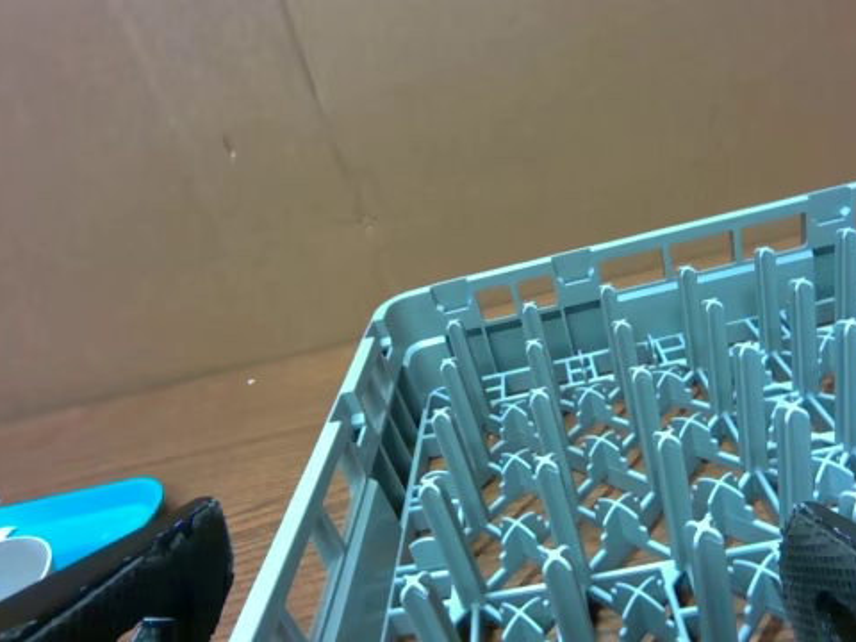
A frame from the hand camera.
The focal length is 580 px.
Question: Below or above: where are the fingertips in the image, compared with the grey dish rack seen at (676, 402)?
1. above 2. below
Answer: 2.

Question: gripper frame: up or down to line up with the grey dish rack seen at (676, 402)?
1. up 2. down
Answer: 2.

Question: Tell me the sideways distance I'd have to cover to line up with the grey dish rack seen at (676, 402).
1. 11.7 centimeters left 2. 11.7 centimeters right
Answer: 2.

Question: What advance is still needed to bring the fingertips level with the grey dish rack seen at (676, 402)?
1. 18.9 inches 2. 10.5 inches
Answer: 2.

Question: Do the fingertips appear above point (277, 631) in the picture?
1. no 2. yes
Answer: 2.

